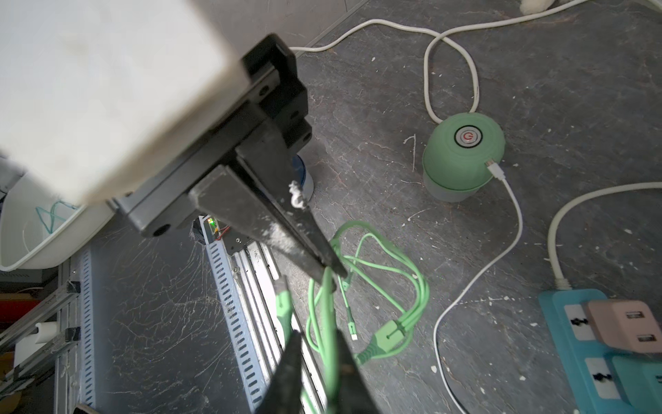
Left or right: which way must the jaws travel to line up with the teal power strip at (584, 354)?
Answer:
Right
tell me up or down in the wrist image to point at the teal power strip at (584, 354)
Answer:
Down
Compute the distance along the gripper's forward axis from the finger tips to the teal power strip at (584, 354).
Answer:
Roughly 0.097 metres
